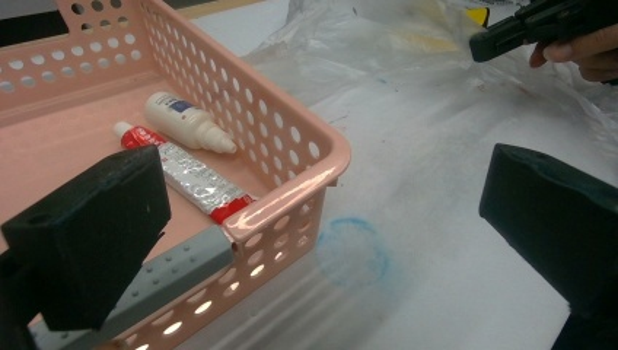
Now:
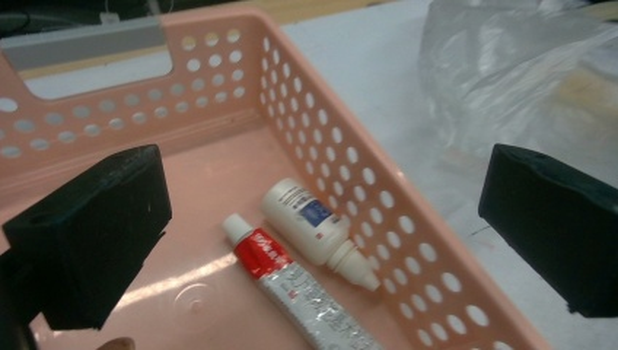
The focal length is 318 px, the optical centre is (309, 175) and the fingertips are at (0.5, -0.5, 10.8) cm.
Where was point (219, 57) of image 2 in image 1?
[108, 21]
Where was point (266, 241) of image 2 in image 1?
[144, 130]
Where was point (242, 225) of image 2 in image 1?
[126, 126]
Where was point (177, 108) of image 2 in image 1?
[82, 68]
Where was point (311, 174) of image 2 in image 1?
[189, 93]
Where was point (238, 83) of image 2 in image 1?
[132, 46]
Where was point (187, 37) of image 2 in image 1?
[74, 2]
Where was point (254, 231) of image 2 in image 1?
[135, 127]
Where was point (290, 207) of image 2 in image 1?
[163, 105]
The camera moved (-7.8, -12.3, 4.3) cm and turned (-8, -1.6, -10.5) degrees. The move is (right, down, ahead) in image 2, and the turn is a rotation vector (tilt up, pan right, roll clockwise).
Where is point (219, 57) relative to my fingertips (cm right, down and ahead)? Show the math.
In image 1: (108, 21)
Lens distortion: small
With the camera's turn undone = (108, 21) rotated by (8, 1.6, 10.5) degrees = (140, -72)
Parallax in y = -72 - 57 = -129 px
Pixels from centre = -72 - 175 = -247 px
Depth = (focal length * move down - pixels from centre * move ahead) / parallax = (318 * (-12.3) - (-247) * 4.3) / (-129) = (-3911.4 - (-1062.1)) / (-129) = -2849.3 / (-129) = 22.1 cm
Right of the camera = (x - centre x) * depth / focal length = (219 - 309) * 22.1 / 318 = -6.3 cm
Down from the camera = (y - centre y) * depth / focal length = (57 - 175) * 22.1 / 318 = -8.2 cm
Offset = (right, down, depth) - fingertips = (-6.3, -8.2, 22.1) - (0.5, -0.5, 10.8) = (-6.8, -7.7, 11.3) cm
If I closed now, would that point be between the fingertips? no
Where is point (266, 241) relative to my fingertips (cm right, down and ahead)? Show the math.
In image 1: (144, 130)
Lens distortion: small
With the camera's turn undone = (144, 130) rotated by (8, 1.6, 10.5) degrees = (165, 55)
Parallax in y = 55 - 241 = -186 px
Pixels from centre = 55 - 175 = -120 px
Depth = (focal length * move down - pixels from centre * move ahead) / parallax = (318 * (-12.3) - (-120) * 4.3) / (-186) = (-3911.4 - (-516)) / (-186) = -3395.4 / (-186) = 18.3 cm
Right of the camera = (x - centre x) * depth / focal length = (266 - 309) * 18.3 / 318 = -2.5 cm
Down from the camera = (y - centre y) * depth / focal length = (241 - 175) * 18.3 / 318 = 3.8 cm
Offset = (right, down, depth) - fingertips = (-2.5, 3.8, 18.3) - (0.5, -0.5, 10.8) = (-3.0, 4.3, 7.5) cm
If I closed now, would that point be between the fingertips? no
